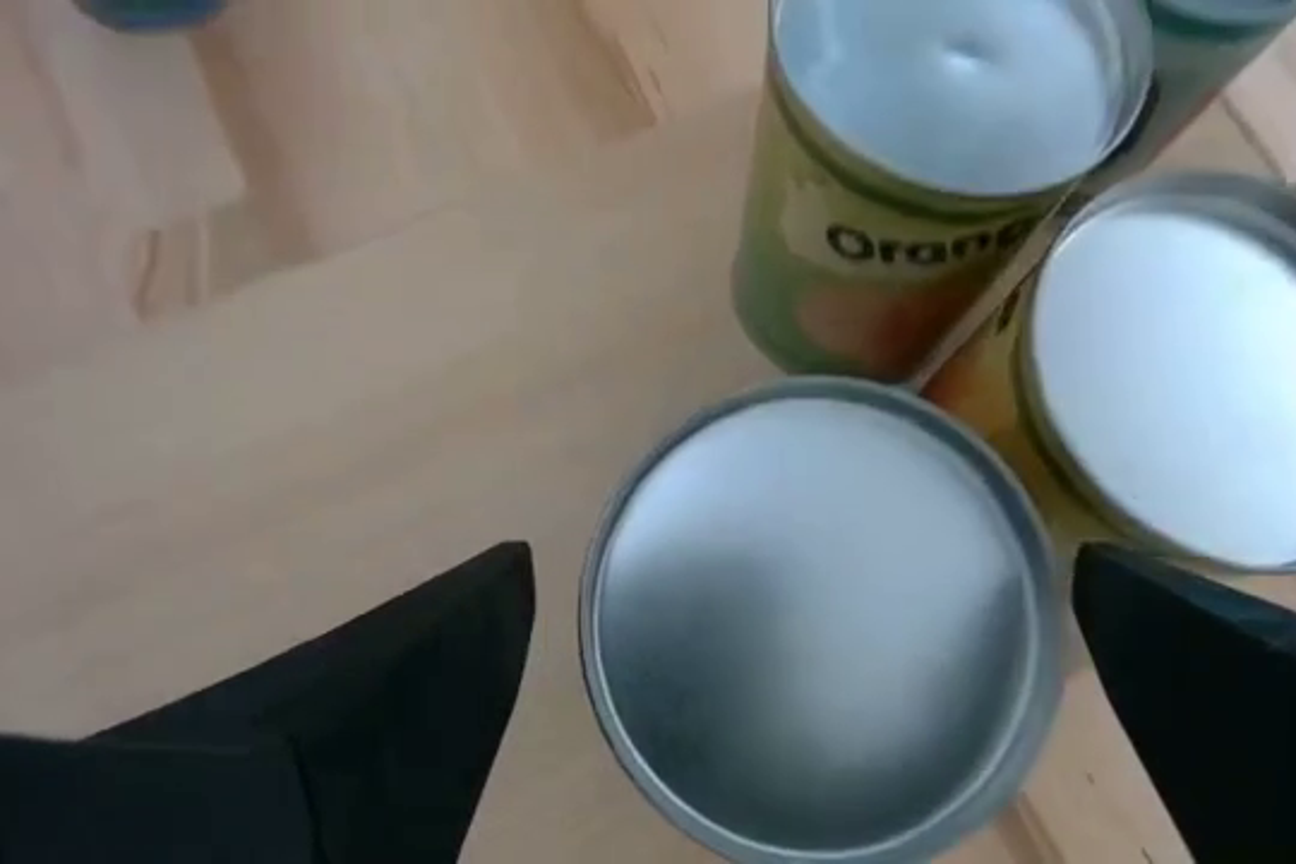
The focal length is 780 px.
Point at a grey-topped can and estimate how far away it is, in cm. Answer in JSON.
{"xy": [822, 613], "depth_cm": 10.5}
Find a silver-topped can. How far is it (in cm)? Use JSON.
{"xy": [949, 104], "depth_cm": 13.1}
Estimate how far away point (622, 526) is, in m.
0.106
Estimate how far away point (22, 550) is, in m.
0.189
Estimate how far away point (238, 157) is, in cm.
27.2
